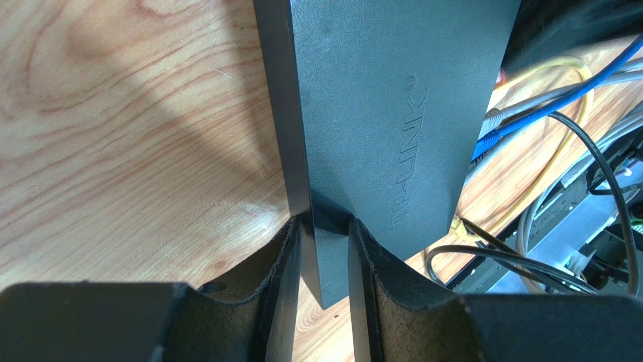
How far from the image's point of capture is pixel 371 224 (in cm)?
15.6

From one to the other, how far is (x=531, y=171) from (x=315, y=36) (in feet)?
0.998

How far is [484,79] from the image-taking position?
0.142 metres

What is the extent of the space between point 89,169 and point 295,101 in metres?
0.067

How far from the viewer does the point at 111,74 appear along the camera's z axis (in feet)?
0.291

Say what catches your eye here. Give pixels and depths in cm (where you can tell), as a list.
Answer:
- switch [378, 113]: 11.8 cm
- blue cable [490, 138]

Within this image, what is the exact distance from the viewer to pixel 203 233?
0.139 m

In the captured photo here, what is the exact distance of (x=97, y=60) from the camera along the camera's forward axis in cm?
8.5

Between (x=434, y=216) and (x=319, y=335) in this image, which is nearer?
(x=434, y=216)

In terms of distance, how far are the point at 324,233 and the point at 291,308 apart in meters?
0.040

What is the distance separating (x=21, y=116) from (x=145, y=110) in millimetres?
29

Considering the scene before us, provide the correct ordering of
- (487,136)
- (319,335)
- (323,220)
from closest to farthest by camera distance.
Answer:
(323,220) → (487,136) → (319,335)

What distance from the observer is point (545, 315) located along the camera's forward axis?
0.031 m

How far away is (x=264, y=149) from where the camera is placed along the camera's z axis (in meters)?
0.131

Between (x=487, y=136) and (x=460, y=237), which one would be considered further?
(x=460, y=237)

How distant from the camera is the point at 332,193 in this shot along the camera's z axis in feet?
0.418

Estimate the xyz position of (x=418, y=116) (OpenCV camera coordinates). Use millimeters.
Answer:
(37, -27, 132)

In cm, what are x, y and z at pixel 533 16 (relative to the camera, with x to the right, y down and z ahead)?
(8.7, -7.0, 13.5)
